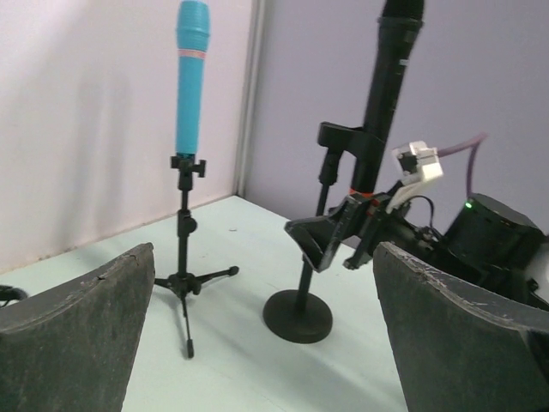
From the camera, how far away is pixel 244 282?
65.1 centimetres

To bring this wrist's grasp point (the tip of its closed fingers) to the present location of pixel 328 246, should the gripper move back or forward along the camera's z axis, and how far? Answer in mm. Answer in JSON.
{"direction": "forward", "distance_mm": 255}

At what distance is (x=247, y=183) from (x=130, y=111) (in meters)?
0.41

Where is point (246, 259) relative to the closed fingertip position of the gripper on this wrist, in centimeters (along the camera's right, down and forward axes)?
(-5.0, 8.5, 56.8)

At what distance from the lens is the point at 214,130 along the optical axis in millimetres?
899

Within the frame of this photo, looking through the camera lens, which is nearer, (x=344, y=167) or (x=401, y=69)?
(x=401, y=69)

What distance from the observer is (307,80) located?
0.85 metres

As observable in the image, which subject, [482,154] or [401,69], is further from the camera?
[482,154]

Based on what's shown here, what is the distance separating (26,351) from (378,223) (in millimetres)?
353

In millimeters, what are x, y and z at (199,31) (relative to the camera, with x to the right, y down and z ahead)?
(-99, -229, 481)

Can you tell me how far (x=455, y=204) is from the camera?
0.73m

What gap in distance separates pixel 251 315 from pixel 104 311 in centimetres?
49.5

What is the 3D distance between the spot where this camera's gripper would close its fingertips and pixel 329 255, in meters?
0.27

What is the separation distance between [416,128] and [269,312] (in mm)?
463

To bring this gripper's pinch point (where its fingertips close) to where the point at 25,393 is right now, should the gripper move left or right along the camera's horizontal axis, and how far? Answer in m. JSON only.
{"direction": "left", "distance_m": 0.044}

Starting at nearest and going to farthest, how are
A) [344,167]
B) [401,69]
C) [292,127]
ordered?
[401,69] < [344,167] < [292,127]

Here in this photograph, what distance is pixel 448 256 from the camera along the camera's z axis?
14.15 inches

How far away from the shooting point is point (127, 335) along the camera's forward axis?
0.391 ft

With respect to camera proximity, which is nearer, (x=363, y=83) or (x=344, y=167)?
(x=363, y=83)

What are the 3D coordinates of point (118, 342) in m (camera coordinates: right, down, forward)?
(-0.048, 0.042, 0.112)

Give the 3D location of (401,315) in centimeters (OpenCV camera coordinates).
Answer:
(4.1, 3.6, 12.1)

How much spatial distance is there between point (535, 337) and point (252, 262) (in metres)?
0.66

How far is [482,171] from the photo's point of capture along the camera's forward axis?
27.15 inches

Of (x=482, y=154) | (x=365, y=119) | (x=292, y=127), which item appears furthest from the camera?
(x=292, y=127)

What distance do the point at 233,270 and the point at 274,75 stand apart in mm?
503

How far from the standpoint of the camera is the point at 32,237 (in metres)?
0.62

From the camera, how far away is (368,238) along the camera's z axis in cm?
39.8
